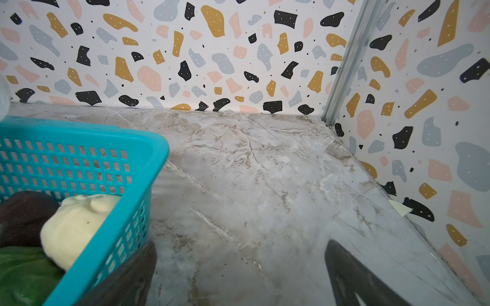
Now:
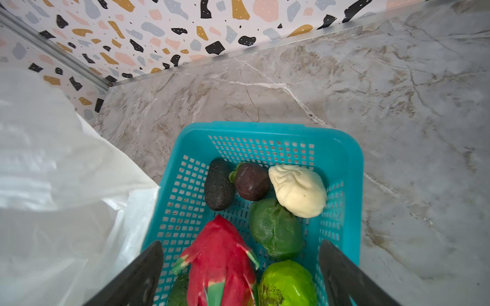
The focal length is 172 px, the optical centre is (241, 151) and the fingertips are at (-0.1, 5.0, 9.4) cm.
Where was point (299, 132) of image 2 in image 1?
[109, 132]
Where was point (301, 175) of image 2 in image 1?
[101, 198]
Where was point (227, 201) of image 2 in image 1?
out of view
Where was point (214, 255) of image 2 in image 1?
out of view
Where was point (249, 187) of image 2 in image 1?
out of view
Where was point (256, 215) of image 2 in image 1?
out of view
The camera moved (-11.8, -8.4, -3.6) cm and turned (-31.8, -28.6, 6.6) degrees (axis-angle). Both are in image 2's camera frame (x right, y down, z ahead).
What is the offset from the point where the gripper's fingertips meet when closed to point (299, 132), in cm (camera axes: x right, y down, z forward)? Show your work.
Same point in image 1: (109, 132)
Lens distortion: small
With the camera's turn undone = (109, 132) rotated by (31.8, 28.6, -6.6) degrees = (196, 45)
Parallax in x = 196 - 299 = -103 px
Pixels from centre = 196 - 241 = -45 px
Depth = (focal length × move right - pixels from centre × move ahead) / parallax = (172 × (-11.8) - (-45) × (-3.6)) / (-103) = (-2029.6 - 162) / (-103) = -2191.6 / (-103) = 21.3 cm
Right of the camera ≈ 7.2 cm
Down from the camera ≈ -2.1 cm
From the fingertips = (right, down, depth) - fingertips = (7.2, -2.1, 21.3) - (-0.1, 5.0, 9.4) = (7.3, -7.1, 11.9) cm
Would closing now pinch that exact spot? no
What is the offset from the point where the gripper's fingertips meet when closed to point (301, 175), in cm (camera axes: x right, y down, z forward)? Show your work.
Same point in image 1: (101, 198)
Lens distortion: small
With the camera's turn undone = (101, 198) rotated by (31.8, 28.6, -6.6) degrees = (210, 107)
Parallax in x = 210 - 301 = -91 px
Pixels from centre = 210 - 241 = -31 px
Depth = (focal length × move right - pixels from centre × move ahead) / parallax = (172 × (-11.8) - (-31) × (-3.6)) / (-91) = (-2029.6 - 111.6) / (-91) = -2141.2 / (-91) = 23.5 cm
Right of the camera ≈ 8.2 cm
Down from the camera ≈ 3.1 cm
From the fingertips = (right, down, depth) - fingertips = (8.2, 3.1, 23.5) - (-0.1, 5.0, 9.4) = (8.3, -1.9, 14.1) cm
Would closing now pinch that exact spot? no
